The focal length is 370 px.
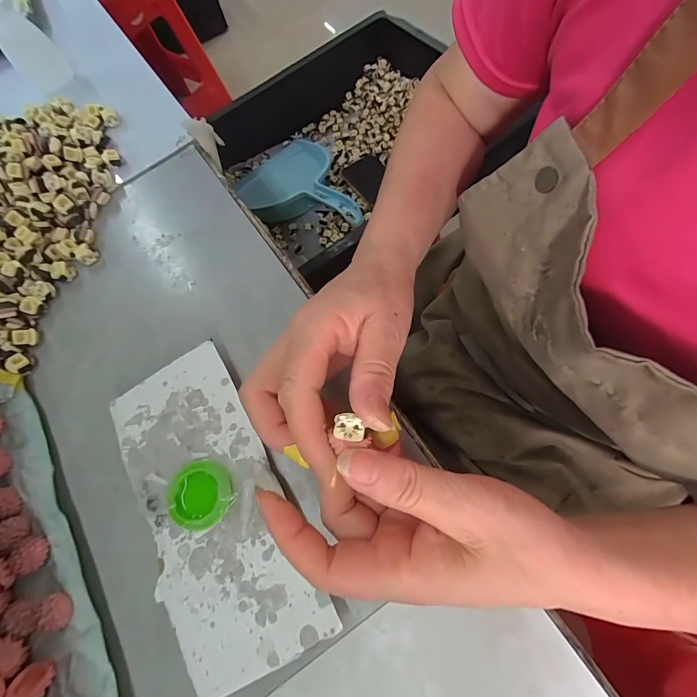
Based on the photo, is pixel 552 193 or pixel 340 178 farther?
pixel 340 178

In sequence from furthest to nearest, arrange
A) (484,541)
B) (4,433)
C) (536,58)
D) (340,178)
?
(340,178) > (4,433) > (536,58) > (484,541)

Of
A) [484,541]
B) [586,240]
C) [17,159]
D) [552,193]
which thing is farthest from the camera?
[17,159]

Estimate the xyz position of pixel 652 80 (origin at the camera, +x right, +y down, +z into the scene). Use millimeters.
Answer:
(129, -114, 157)

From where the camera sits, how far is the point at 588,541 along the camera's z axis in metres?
0.17

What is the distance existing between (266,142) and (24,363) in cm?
67.4

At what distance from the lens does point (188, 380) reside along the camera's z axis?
0.26m

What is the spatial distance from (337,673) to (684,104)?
315 millimetres

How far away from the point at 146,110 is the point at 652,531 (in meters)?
0.61

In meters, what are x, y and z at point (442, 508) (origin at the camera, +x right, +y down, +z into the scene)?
(0.041, 0.069, 0.160)

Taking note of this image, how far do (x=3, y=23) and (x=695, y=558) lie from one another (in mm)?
686

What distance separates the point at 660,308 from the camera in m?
0.19

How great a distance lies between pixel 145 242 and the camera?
1.068ft

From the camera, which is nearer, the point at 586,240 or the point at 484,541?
the point at 484,541

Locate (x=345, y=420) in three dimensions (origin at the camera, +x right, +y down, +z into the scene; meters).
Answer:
(-0.001, 0.033, 0.168)

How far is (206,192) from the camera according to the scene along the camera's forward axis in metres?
0.34

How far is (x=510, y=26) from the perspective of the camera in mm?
229

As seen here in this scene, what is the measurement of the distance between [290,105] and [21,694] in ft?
2.92

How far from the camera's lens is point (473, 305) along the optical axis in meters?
0.34

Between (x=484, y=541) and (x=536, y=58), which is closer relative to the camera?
(x=484, y=541)

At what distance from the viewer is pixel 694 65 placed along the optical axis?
0.471 ft

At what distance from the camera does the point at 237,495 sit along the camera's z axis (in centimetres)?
22.1

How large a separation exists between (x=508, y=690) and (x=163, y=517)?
213 mm
